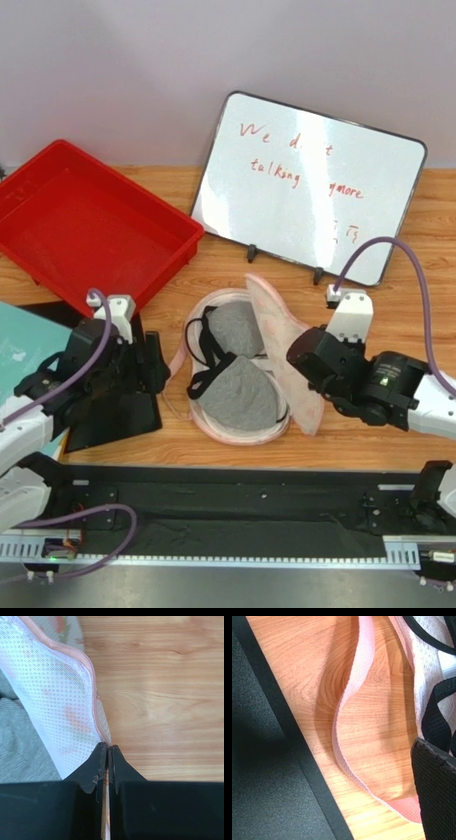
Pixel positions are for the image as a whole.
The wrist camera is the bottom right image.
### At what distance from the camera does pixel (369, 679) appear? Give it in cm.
21.2 centimeters

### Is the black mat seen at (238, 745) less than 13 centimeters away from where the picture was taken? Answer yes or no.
no

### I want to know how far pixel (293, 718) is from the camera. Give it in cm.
19.6 centimeters

